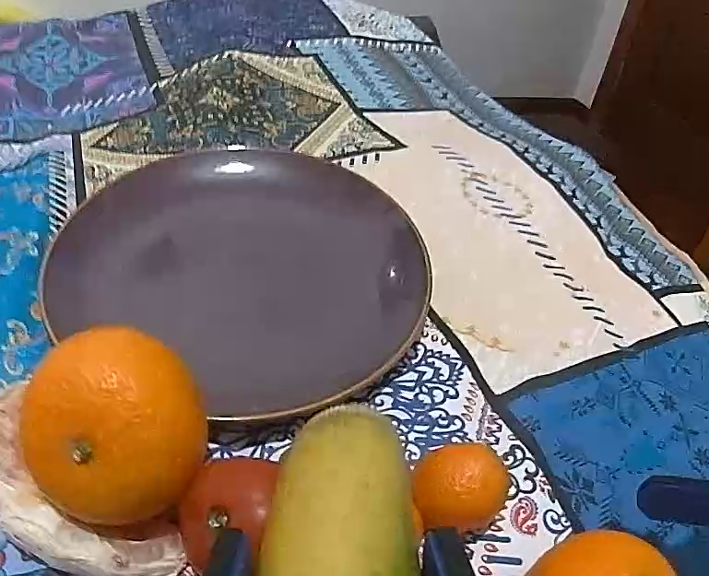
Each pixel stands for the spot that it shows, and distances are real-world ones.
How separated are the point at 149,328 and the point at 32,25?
0.488 metres

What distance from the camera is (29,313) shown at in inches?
9.68

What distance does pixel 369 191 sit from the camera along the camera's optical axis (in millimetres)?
331

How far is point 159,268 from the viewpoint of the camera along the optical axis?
0.922 ft

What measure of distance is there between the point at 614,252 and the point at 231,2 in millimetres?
488

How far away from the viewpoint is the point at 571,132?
209.3 centimetres

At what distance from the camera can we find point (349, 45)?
0.563 m

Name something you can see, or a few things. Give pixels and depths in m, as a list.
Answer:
- tomato [230, 497]: 0.164 m
- purple plate [239, 285]: 0.282 m

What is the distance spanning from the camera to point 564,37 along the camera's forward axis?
1.960m

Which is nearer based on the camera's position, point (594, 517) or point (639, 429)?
point (594, 517)

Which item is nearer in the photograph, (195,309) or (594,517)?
(594,517)

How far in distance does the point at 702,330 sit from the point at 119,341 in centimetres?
35.7

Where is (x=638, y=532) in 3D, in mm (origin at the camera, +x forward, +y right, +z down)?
(215, 130, 104)

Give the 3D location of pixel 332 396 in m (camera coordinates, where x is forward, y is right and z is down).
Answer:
(0.224, -0.009, 0.043)

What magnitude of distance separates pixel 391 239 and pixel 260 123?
7.29 inches

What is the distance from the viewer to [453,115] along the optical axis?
0.513m

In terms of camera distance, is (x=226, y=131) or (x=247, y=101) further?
(x=247, y=101)

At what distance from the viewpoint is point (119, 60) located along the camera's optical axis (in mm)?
509
